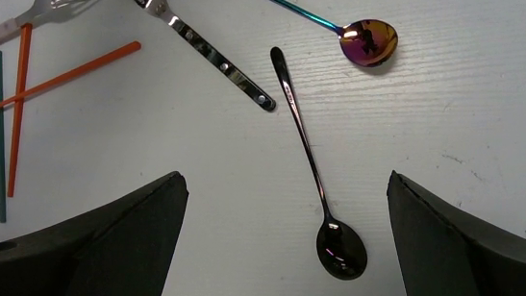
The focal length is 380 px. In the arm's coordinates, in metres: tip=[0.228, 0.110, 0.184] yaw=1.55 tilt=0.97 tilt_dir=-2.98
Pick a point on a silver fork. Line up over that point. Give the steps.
Silver fork: at (191, 38)
Spot straight below the gripper: (347, 171)
Gap right in the picture ≈ -0.141 m
Gap up in the picture ≈ 0.119 m
Picture right, in the arm's axes = (cos(yaw), sin(yaw)) = (cos(1.55), sin(1.55)) = (0.021, 1.000)
Picture up, in the arm's axes = (-sin(yaw), cos(yaw)) = (-1.000, 0.021)
Move = gap right × picture right + gap up × picture up = -0.141 × (0.021, 1.000) + 0.119 × (-1.000, 0.021) = (-0.122, -0.139) m
New position = tip + move = (0.228, 0.110) + (-0.122, -0.139) = (0.106, -0.029) m
Distance to move = √((-0.122)² + (-0.139)²) = 0.185 m
Lined up before the move (within 0.02 m)? 0.185 ≥ 0.02, so no
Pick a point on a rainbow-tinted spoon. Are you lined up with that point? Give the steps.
Rainbow-tinted spoon: at (307, 13)
Spot straight below the gripper: (347, 171)
Gap right in the picture ≈ -0.034 m
Gap up in the picture ≈ 0.135 m
Picture right, in the arm's axes = (cos(yaw), sin(yaw)) = (cos(1.55), sin(1.55)) = (0.021, 1.000)
Picture up, in the arm's axes = (-sin(yaw), cos(yaw)) = (-1.000, 0.021)
Move = gap right × picture right + gap up × picture up = -0.034 × (0.021, 1.000) + 0.135 × (-1.000, 0.021) = (-0.136, -0.031) m
New position = tip + move = (0.228, 0.110) + (-0.136, -0.031) = (0.092, 0.079) m
Distance to move = √((-0.136)² + (-0.031)²) = 0.139 m
Lined up (within 0.02 m)? 0.139 ≥ 0.02, so no
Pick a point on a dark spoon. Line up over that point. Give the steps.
Dark spoon: at (304, 139)
Spot straight below the gripper: (347, 171)
Gap right in the picture ≈ -0.037 m
Gap up in the picture ≈ 0.026 m
Picture right, in the arm's axes = (cos(yaw), sin(yaw)) = (cos(1.55), sin(1.55)) = (0.021, 1.000)
Picture up, in the arm's axes = (-sin(yaw), cos(yaw)) = (-1.000, 0.021)
Move = gap right × picture right + gap up × picture up = -0.037 × (0.021, 1.000) + 0.026 × (-1.000, 0.021) = (-0.027, -0.036) m
New position = tip + move = (0.228, 0.110) + (-0.027, -0.036) = (0.201, 0.074) m
Distance to move = √((-0.027)² + (-0.036)²) = 0.045 m
Lined up before the move (within 0.02 m)? 0.045 ≥ 0.02, so no
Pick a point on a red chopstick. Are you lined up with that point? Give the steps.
Red chopstick: at (15, 154)
Spot straight below the gripper: (347, 171)
Gap right in the picture ≈ -0.355 m
Gap up in the picture ≈ 0.013 m
Picture right, in the arm's axes = (cos(yaw), sin(yaw)) = (cos(1.55), sin(1.55)) = (0.021, 1.000)
Picture up, in the arm's axes = (-sin(yaw), cos(yaw)) = (-1.000, 0.021)
Move = gap right × picture right + gap up × picture up = -0.355 × (0.021, 1.000) + 0.013 × (-1.000, 0.021) = (-0.020, -0.355) m
New position = tip + move = (0.228, 0.110) + (-0.020, -0.355) = (0.208, -0.245) m
Distance to move = √((-0.020)² + (-0.355)²) = 0.356 m
Lined up (within 0.02 m)? 0.356 ≥ 0.02, so no
